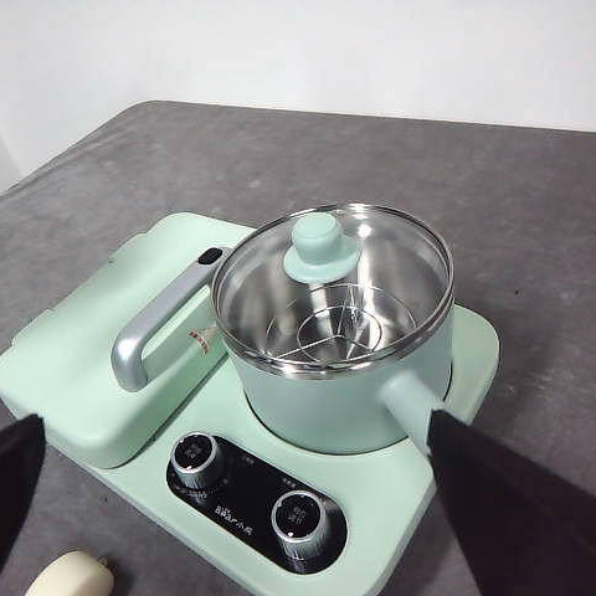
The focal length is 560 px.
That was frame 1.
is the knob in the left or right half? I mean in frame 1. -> left
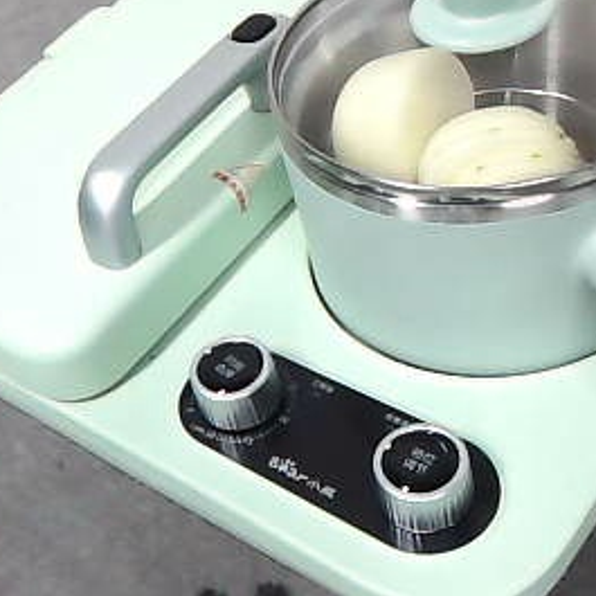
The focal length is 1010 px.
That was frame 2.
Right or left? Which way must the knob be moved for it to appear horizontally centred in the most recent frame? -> left
